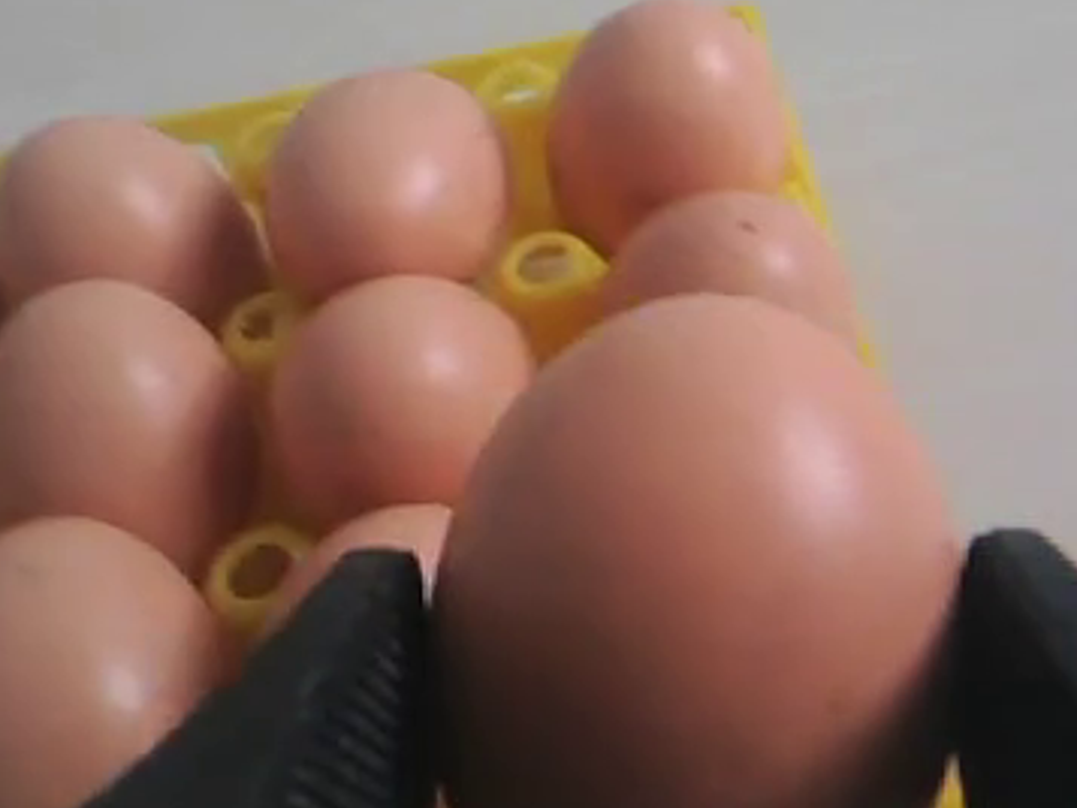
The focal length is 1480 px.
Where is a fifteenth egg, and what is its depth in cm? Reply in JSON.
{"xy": [695, 565], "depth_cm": 9.9}
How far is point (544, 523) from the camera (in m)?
0.10
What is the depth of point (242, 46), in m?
0.38
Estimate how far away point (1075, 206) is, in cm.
31.5
